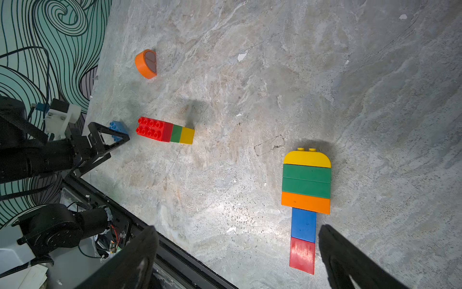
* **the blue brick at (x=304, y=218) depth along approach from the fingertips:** 10 cm
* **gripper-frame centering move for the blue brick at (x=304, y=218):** right 10 cm, down 10 cm
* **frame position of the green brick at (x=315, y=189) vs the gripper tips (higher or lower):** higher
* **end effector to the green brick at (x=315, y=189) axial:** 12 cm
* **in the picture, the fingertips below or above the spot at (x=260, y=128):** below
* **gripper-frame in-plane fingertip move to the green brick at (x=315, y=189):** right 11 cm, down 7 cm
